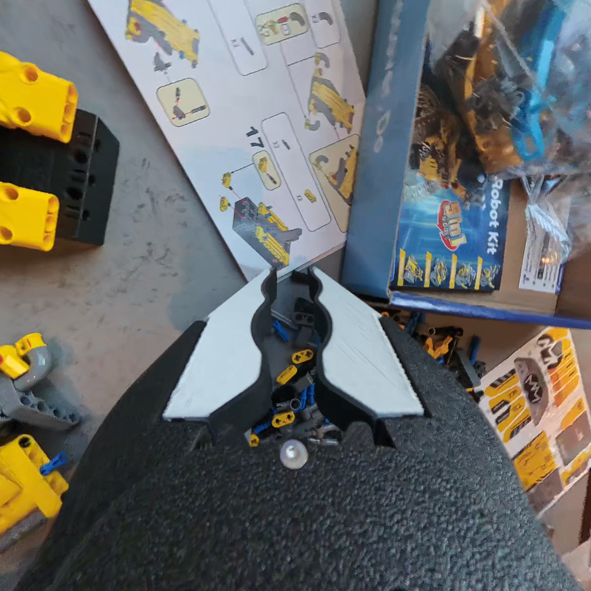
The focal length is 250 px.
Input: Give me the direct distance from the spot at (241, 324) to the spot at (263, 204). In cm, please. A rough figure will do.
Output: Approx. 9 cm
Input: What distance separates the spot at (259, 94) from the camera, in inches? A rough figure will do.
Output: Approx. 6 in
